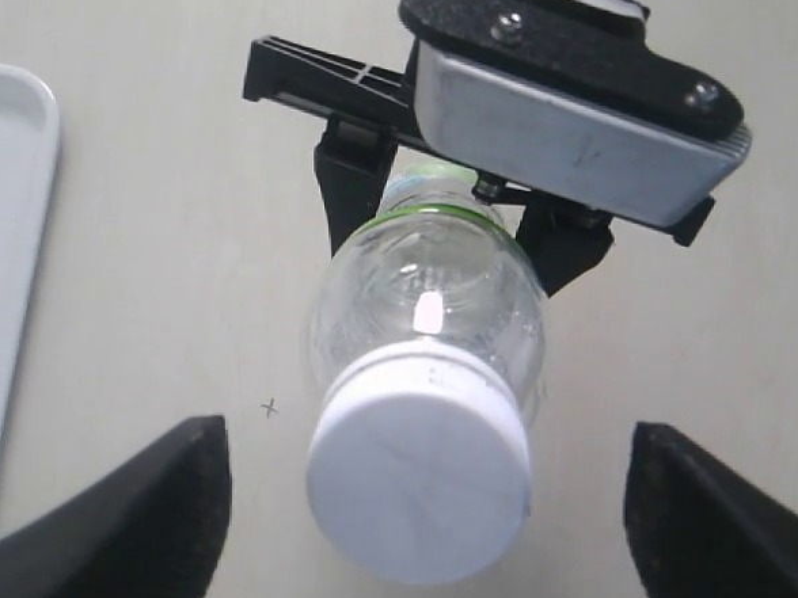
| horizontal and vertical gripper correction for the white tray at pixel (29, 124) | Left by 0.208 m / up by 0.031 m |
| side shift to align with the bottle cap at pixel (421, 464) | Left by 0.003 m |
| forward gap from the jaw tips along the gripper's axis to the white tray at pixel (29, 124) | 0.255 m |
